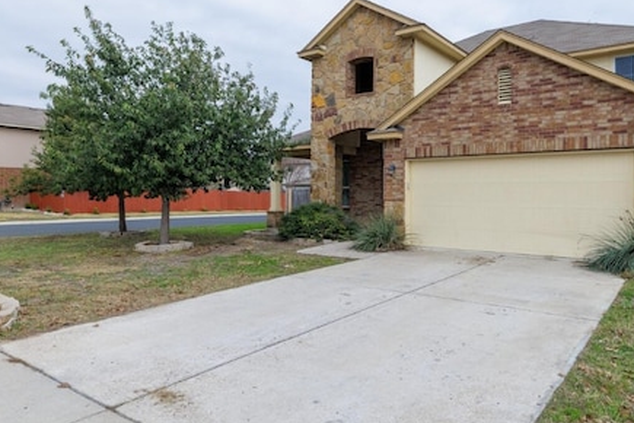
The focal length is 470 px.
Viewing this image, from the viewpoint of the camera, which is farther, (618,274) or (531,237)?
(531,237)

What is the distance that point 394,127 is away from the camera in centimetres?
1209

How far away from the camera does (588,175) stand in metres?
9.37

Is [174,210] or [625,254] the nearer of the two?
[625,254]

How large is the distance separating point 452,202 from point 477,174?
94 cm

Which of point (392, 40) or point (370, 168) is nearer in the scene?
point (392, 40)

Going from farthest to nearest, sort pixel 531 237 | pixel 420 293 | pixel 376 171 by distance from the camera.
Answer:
pixel 376 171
pixel 531 237
pixel 420 293

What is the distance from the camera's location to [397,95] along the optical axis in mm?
13471

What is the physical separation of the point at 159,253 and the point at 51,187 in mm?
7293

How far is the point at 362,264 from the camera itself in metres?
9.49

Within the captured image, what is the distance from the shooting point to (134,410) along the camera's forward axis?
3501 millimetres

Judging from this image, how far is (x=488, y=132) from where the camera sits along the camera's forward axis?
10477 millimetres

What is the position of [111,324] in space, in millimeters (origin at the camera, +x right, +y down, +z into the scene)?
(-2327, 1288, 5744)

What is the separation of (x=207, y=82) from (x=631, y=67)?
466 inches

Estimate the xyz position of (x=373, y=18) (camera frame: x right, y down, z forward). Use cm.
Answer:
(173, -581, 1401)

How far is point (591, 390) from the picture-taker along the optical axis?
136 inches

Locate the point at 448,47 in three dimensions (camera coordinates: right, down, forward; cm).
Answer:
(401, -500, 1398)

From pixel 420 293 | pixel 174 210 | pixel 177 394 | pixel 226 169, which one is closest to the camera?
pixel 177 394

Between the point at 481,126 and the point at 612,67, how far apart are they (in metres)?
5.87

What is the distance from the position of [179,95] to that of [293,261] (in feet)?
14.9

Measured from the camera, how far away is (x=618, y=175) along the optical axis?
29.5 ft

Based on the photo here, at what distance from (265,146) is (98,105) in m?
4.00

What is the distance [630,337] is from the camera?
15.1 feet
